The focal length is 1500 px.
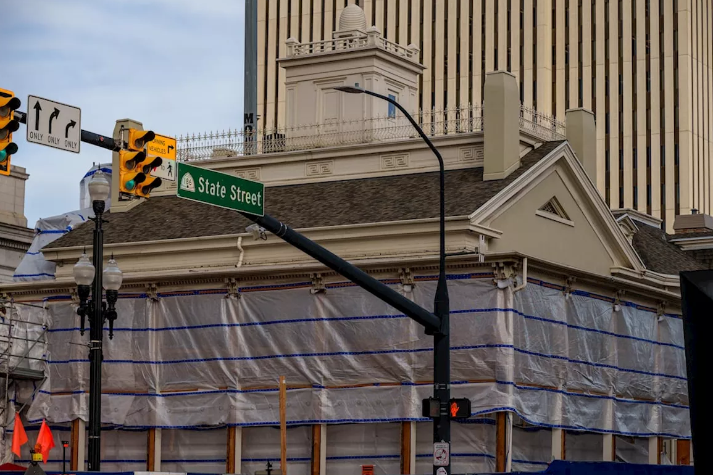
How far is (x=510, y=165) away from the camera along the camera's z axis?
141ft

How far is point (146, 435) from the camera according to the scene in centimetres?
4373

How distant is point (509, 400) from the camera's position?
38706mm

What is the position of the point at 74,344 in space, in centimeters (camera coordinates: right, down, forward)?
(-825, 313, 4377)

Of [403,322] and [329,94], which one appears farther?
[329,94]

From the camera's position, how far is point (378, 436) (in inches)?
1604

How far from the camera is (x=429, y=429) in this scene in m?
40.2

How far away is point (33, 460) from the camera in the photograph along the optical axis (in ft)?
82.9

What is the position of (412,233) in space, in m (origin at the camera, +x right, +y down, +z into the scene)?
(1.52, -0.11, 40.97)

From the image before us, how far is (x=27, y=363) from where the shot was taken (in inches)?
1760

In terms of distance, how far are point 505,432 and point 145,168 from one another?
16.8m

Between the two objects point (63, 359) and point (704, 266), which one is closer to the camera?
point (63, 359)

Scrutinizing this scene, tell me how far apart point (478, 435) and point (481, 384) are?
148 centimetres

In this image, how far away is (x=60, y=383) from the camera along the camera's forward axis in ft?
145

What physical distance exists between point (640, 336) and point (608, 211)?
4.08 meters

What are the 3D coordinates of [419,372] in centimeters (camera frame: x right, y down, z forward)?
(169, 361, 4006)

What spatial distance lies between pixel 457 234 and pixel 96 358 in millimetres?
12739

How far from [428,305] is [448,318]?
362 inches

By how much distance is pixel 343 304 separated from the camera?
1622 inches

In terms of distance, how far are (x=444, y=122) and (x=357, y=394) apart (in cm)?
883

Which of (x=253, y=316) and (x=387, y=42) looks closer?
(x=253, y=316)
